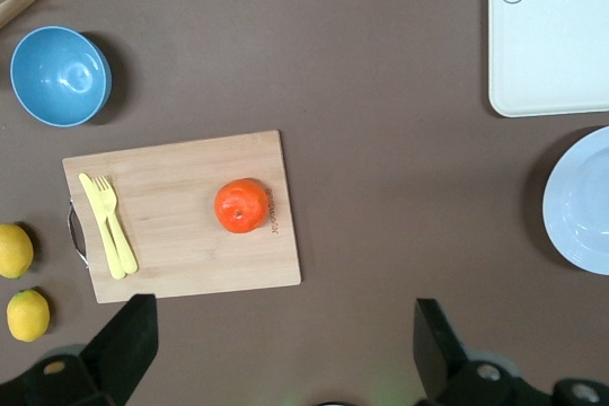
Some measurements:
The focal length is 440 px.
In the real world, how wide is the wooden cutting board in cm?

~32.4 centimeters.

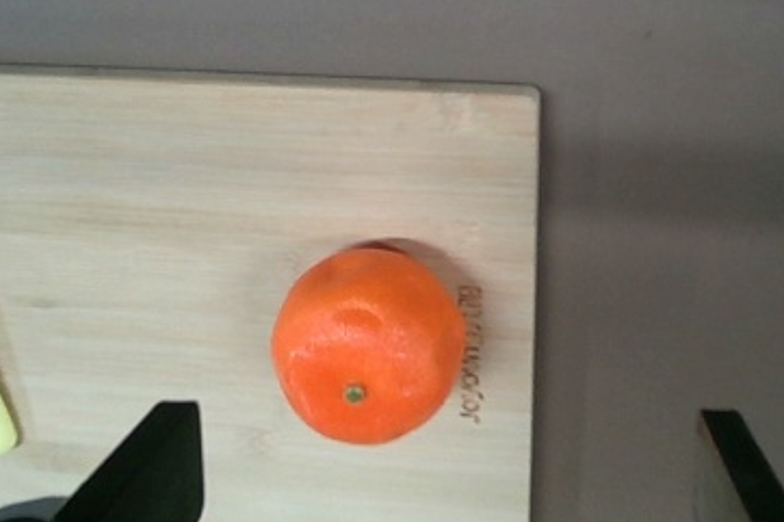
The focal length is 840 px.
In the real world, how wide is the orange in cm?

~7.1 centimeters.

